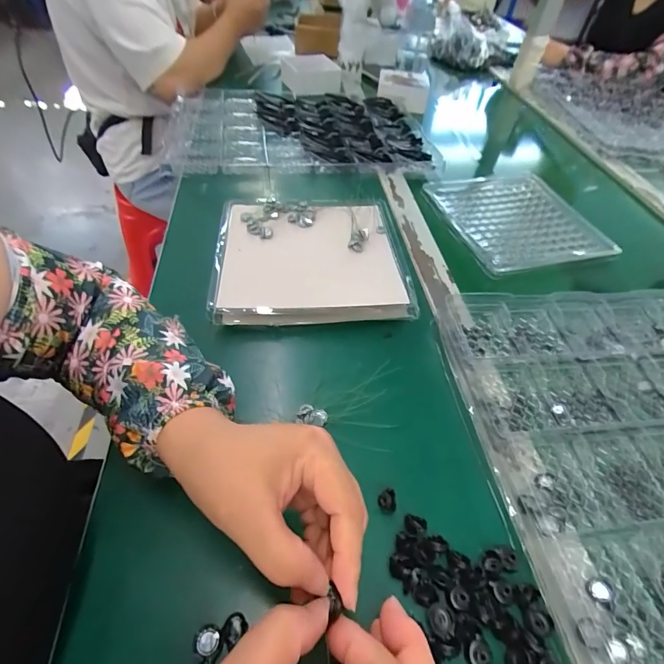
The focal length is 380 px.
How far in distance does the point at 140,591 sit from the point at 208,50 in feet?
4.25

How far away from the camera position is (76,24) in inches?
31.02

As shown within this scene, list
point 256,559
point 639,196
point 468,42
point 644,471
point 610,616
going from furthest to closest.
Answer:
point 468,42
point 639,196
point 644,471
point 610,616
point 256,559

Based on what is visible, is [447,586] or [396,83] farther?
[396,83]

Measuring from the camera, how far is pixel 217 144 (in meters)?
0.66

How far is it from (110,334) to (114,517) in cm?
12.7

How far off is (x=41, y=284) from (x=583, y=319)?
0.49 metres

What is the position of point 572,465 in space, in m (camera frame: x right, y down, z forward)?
(0.184, 0.102, 0.291)

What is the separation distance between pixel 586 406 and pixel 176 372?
0.34m

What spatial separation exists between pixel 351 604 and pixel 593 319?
0.39 metres

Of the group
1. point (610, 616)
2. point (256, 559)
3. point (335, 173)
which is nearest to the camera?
point (256, 559)

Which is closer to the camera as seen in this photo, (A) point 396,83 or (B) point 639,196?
(B) point 639,196

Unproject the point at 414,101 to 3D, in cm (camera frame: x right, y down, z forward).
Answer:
(18.3, -51.0, 83.7)

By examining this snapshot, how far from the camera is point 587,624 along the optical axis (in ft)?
0.76

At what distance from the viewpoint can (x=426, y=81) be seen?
84.8 centimetres

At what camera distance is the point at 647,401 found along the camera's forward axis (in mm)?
354

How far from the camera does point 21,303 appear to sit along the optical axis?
0.756 ft

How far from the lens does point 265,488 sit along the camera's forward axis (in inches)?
7.26

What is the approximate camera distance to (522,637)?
0.741 feet

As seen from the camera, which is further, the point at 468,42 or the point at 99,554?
the point at 468,42

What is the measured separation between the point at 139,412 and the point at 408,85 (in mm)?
902

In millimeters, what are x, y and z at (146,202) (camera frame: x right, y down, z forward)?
(-508, -353, 1037)

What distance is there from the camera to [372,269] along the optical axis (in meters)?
0.45
